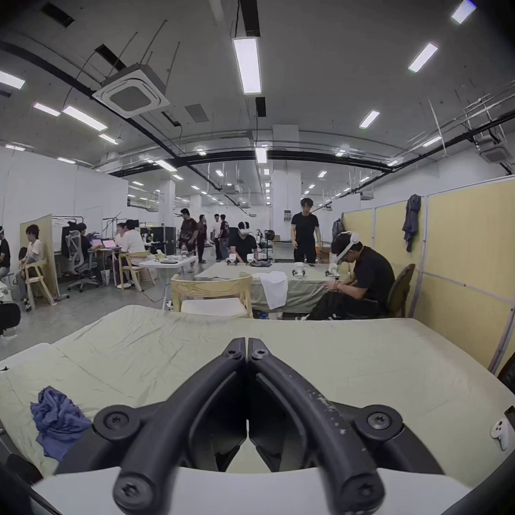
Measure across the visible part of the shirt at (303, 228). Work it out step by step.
Real span ≈ 47.7 cm
Edges: (302, 243), (305, 216)
Apparent span = sqrt((305 - 302)^2 + (243 - 216)^2) = 27 px
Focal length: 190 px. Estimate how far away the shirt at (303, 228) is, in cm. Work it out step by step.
Depth = focal length * real span / apparent span = 190 * 47.7 / 27 = 335.7 cm
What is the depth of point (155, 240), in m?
6.143
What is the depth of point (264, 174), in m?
7.419
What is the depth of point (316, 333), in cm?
89.2
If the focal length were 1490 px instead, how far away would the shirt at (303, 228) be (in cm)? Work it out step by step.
Depth = focal length * real span / apparent span = 1490 * 47.7 / 27 = 2632.3 cm
